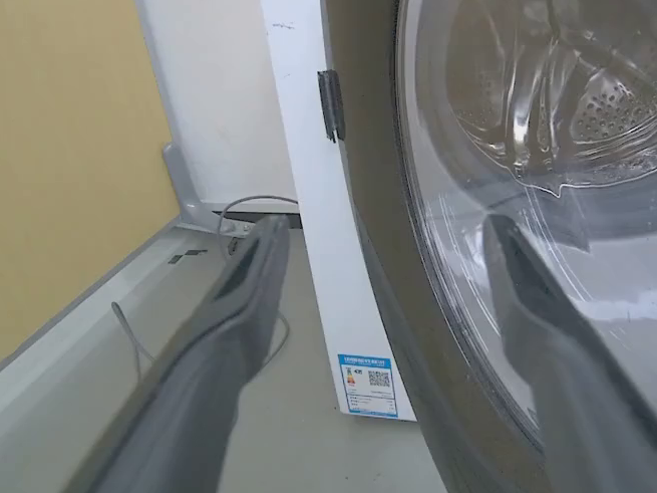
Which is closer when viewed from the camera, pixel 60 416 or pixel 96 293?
pixel 60 416

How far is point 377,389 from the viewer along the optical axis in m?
0.647

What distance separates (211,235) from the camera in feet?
4.047

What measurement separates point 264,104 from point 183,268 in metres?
0.414

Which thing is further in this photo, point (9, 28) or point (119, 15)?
point (119, 15)

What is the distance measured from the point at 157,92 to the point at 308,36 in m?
0.774

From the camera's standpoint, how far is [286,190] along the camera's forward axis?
3.854 feet

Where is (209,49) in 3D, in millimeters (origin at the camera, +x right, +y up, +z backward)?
(-252, 413, -1035)

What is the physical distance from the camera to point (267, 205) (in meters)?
1.205

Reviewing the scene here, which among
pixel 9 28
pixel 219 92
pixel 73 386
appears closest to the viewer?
pixel 9 28

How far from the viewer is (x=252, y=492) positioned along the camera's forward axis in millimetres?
666

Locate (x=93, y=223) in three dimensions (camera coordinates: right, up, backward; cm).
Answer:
(-44.6, 4.6, -99.7)

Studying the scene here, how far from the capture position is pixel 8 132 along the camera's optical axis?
2.676ft

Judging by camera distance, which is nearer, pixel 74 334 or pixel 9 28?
pixel 9 28

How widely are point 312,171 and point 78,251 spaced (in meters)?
0.659

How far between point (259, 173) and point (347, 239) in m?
0.694

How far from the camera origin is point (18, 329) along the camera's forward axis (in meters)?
0.887

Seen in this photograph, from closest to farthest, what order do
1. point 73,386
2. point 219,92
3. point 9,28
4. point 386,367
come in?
point 386,367 → point 9,28 → point 73,386 → point 219,92

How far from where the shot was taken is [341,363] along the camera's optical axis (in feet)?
2.104

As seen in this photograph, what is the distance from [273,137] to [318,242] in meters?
0.625

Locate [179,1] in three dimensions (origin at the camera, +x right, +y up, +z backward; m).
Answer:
(-0.305, 0.498, -0.996)

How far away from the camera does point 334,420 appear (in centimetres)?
72.8

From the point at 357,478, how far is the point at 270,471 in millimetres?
119
